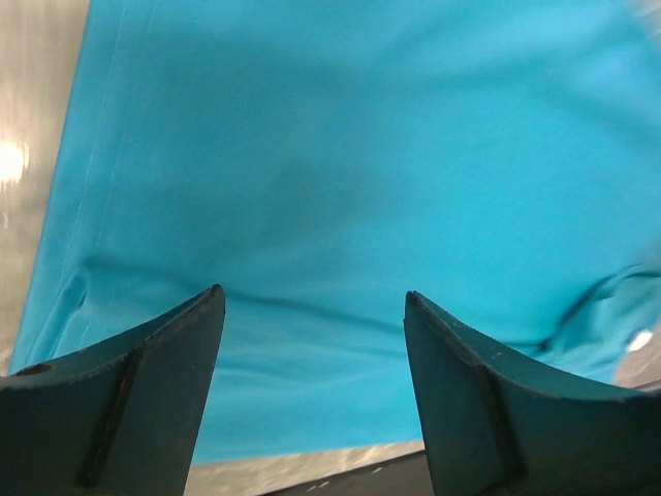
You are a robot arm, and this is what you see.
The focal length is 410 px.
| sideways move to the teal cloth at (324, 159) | Right: 0.003 metres. |
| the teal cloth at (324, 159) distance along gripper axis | 0.069 metres. |
